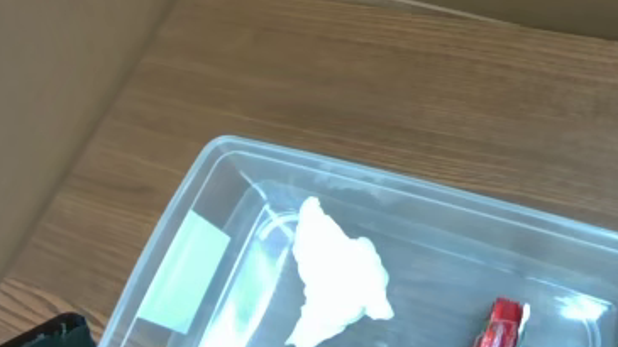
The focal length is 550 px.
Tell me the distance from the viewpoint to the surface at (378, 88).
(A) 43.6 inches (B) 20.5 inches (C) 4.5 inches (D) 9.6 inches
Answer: (B) 20.5 inches
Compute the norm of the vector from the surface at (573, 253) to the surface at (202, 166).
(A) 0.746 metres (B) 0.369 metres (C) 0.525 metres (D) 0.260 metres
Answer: (D) 0.260 metres
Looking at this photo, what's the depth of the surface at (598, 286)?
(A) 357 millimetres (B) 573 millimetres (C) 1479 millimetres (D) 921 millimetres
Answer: (A) 357 millimetres
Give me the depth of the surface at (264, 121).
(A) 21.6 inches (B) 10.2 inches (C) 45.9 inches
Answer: (A) 21.6 inches
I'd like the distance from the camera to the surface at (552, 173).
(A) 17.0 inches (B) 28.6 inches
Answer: (A) 17.0 inches
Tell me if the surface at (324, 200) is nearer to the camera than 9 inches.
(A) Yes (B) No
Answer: (B) No
